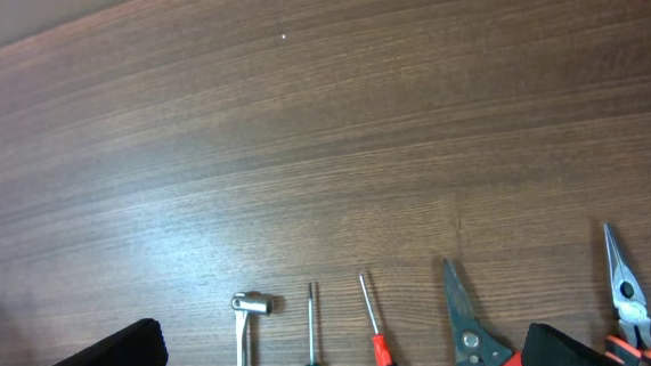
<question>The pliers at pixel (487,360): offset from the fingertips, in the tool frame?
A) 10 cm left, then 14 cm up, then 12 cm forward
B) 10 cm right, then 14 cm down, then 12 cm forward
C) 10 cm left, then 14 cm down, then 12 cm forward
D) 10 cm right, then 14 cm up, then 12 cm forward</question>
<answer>B)</answer>
